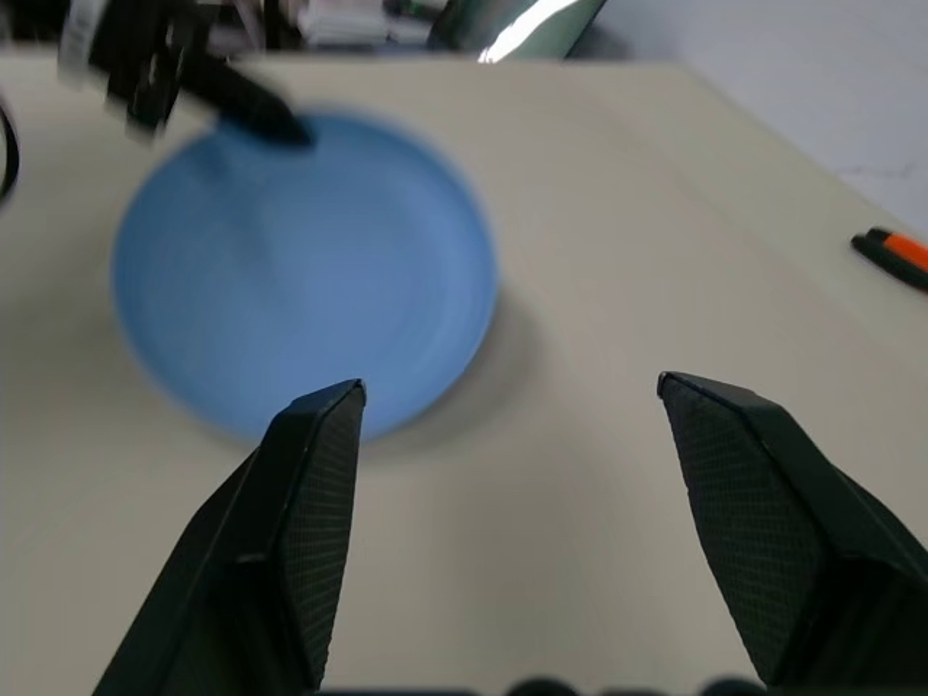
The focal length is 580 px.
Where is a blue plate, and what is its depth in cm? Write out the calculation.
Position in the image: (305, 268)
Edges: (112, 275), (498, 275)
Size in pixels = 498 − 112 = 386 px
True size ≈ 18.4 cm
Depth = focal length × true size / size in pixels = 580 × 18.4 / 386 = 27.6 cm
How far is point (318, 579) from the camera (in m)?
0.073
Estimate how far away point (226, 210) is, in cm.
29.6
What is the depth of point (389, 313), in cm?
30.3
